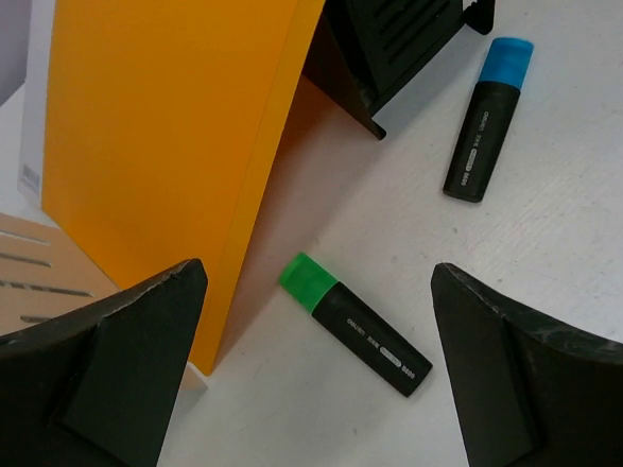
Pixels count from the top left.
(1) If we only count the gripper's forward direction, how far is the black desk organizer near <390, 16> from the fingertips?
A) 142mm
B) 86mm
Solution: A)
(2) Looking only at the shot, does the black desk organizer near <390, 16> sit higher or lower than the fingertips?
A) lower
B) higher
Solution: B)
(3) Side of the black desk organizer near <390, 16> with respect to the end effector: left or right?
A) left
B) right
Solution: B)
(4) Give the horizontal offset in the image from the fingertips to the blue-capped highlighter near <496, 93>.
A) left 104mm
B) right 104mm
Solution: B)
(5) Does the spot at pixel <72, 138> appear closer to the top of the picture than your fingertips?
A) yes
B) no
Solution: A)
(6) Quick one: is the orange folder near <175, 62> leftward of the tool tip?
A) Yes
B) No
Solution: A)
